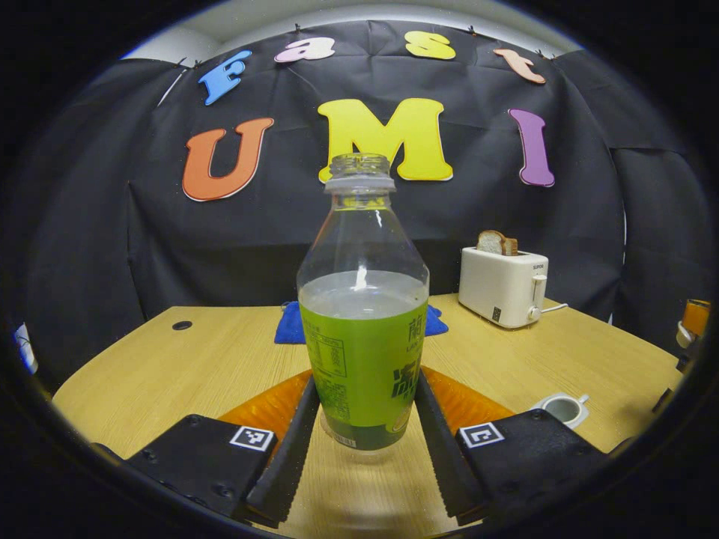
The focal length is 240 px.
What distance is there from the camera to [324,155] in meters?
0.51

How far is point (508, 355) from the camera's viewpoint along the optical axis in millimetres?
296

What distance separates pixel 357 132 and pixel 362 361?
59.1 cm

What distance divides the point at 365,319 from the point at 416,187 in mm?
520

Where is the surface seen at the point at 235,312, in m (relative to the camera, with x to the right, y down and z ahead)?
(-0.310, 0.121, 0.527)

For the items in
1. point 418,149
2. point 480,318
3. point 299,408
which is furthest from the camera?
point 418,149

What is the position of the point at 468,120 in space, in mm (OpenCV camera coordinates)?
(299, -472, 481)

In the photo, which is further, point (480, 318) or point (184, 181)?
point (184, 181)

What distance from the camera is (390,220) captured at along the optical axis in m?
0.09

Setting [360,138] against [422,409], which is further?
[360,138]

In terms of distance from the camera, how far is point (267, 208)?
53.0 cm

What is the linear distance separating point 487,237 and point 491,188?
0.19 metres

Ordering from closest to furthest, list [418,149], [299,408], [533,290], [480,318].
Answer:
[299,408] → [533,290] → [480,318] → [418,149]

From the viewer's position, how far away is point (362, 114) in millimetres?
483

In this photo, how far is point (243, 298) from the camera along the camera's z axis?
0.58 metres

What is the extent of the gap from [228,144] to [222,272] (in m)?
0.42

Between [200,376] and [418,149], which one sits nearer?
[200,376]

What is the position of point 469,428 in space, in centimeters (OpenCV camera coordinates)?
(4.0, 6.6, 6.1)

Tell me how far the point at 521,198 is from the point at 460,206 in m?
0.22

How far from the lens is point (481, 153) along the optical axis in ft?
1.64

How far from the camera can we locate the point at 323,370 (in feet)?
0.30

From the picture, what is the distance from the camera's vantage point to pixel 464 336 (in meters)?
0.38

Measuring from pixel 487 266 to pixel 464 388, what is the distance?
1.247 ft
